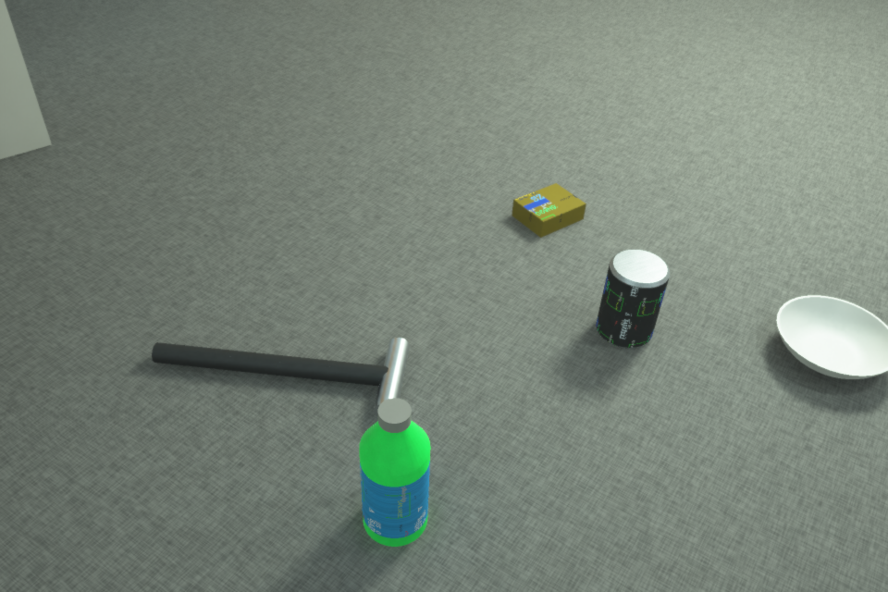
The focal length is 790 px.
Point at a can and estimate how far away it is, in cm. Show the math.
Location: (632, 298)
Edges: (620, 346), (644, 251)
Size in the image = √((644 - 620)² + (346 - 251)²) = 98 px
Physical size ≈ 12.5 cm
Distance = focal length × physical size / size in the image = 790 × 12.5 / 98 = 100.8 cm
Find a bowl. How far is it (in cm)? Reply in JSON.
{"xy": [834, 337], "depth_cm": 104.0}
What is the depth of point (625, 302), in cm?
96.4
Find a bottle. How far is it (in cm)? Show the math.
Location: (395, 475)
Edges: (360, 472), (428, 472)
Size in the image = 428 - 360 = 68 px
Physical size ≈ 6.3 cm
Distance = focal length × physical size / size in the image = 790 × 6.3 / 68 = 73.2 cm
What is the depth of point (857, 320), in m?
1.04
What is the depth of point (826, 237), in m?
1.22
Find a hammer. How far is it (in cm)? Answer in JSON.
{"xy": [296, 365], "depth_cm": 93.8}
